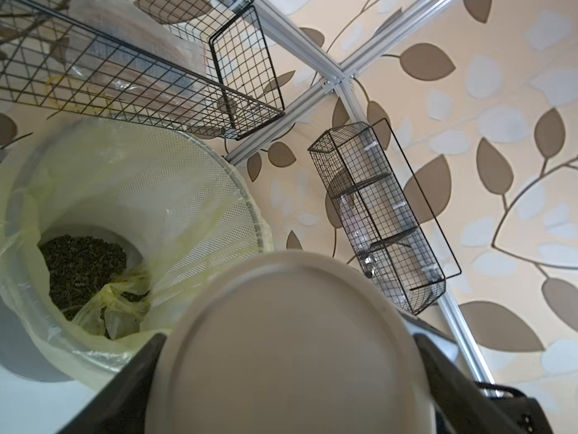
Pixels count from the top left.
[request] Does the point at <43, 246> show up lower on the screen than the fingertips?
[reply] No.
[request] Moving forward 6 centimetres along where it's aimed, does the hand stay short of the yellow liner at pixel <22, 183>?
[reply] yes
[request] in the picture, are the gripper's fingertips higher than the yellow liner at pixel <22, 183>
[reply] No.
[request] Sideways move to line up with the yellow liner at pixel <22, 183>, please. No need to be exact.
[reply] 0.20 metres to the left or so.
